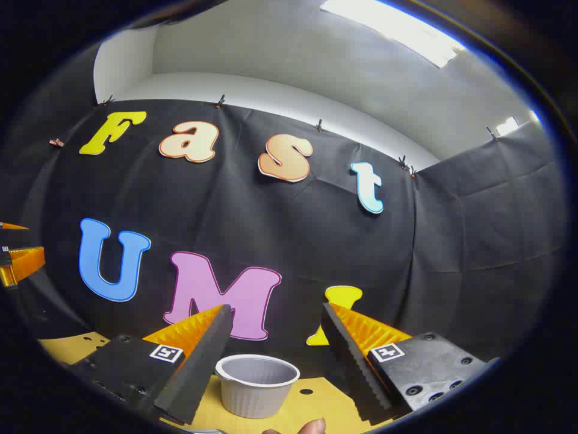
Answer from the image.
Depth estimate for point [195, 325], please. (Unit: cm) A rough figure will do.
About 9 cm from the camera.
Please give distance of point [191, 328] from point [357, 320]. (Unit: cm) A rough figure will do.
10 cm or so.
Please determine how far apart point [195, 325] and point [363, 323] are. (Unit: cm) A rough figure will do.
It comes to 10 cm.
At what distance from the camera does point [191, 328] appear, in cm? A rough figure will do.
Around 8 cm.
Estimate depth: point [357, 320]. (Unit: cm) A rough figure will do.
About 10 cm from the camera.
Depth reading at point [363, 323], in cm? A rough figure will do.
That's 9 cm.
